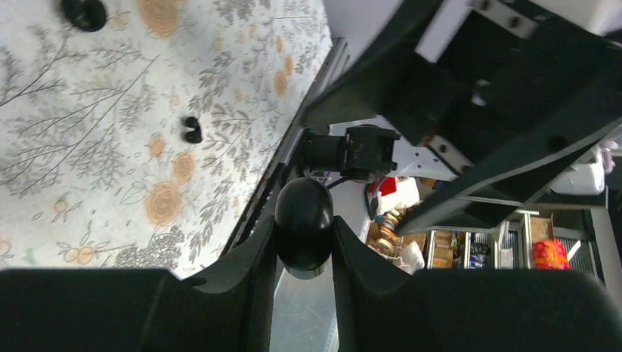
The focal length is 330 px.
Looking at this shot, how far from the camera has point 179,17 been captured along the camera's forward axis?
30.2cm

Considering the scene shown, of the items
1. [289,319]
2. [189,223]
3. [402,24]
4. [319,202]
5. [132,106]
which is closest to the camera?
[319,202]

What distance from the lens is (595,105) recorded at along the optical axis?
137mm

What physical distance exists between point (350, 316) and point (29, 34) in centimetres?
25.0

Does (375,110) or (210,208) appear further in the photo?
(210,208)

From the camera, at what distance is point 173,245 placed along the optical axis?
31.5 cm

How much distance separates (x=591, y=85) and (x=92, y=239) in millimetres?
316

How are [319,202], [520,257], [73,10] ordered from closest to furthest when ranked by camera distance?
[319,202] → [73,10] → [520,257]

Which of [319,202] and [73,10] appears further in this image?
[73,10]

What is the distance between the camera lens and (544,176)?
0.16m

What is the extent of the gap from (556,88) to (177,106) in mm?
291

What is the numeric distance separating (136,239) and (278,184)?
244mm

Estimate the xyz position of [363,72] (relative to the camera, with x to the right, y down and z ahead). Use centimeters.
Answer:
(3.0, -6.0, 18.7)

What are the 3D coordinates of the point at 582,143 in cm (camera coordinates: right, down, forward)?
(11.8, -1.4, 14.0)

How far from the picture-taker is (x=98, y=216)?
0.24 m

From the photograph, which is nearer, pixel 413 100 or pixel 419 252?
pixel 413 100

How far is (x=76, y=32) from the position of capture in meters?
0.22

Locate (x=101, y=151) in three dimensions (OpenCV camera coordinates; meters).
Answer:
(-0.159, -0.019, 0.244)

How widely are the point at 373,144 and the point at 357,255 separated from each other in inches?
16.41

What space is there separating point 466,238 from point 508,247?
0.47m

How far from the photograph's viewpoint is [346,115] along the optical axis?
0.21 m

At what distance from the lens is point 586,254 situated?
374.2 cm

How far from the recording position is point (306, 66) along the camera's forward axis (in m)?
0.56
